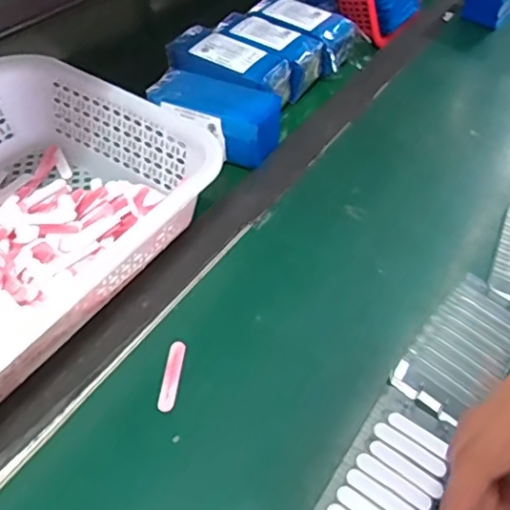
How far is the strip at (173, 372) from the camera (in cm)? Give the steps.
Edge pixels: (179, 341), (164, 413)
Real size ≈ 5.2 cm
Size in pixels = sqrt((179 - 164)^2 + (413 - 341)^2) = 74 px
Focal length ≈ 570 px
Distance = focal length * real size / size in pixels = 570 * 5.2 / 74 = 40.1 cm
